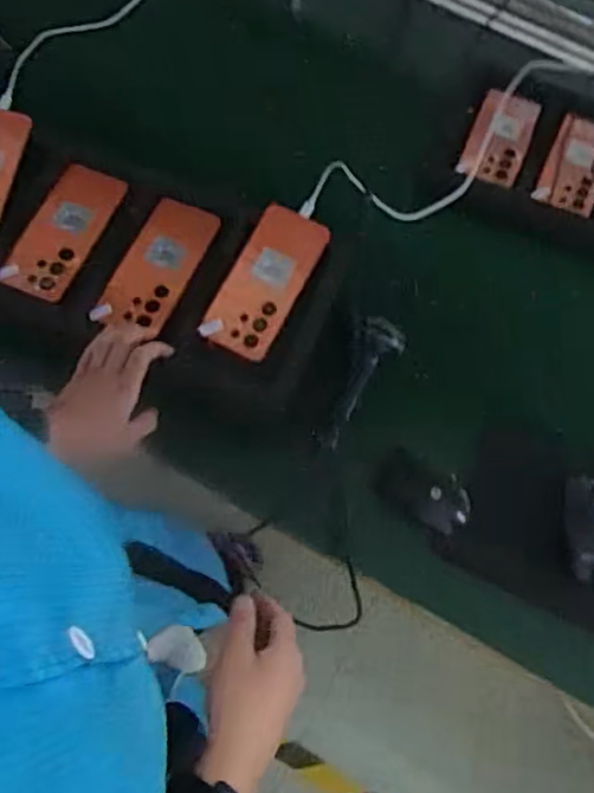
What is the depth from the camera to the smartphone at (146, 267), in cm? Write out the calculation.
Opposite edges: (180, 202), (106, 324)
True span across the view ≈ 15.6 cm
Span in the image = sqrt((180 - 106)^2 + (324 - 202)^2) = 143 px
Focal length ≈ 720 px
Distance = focal length * true span / span in the image = 720 * 15.6 / 143 = 78.5 cm
